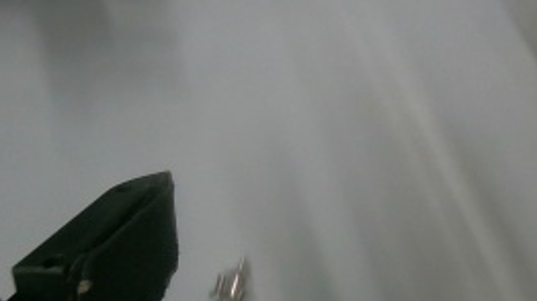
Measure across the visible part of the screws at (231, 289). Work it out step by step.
Actual size ≈ 1.6 cm
Opposite edges: (213, 287), (247, 292)
Size in pixels = √((247 − 213)² + (292 − 287)²) = 34 px
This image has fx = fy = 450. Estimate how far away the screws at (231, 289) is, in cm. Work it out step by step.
Distance from the camera = focal length × actual size ÷ size in pixels = 450 × 1.6 ÷ 34 = 21.2 cm
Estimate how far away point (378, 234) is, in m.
0.222
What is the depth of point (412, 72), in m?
0.264
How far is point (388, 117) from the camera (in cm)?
25.0
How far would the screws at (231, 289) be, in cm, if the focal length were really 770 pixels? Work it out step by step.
Distance from the camera = focal length × actual size ÷ size in pixels = 770 × 1.6 ÷ 34 = 36.2 cm
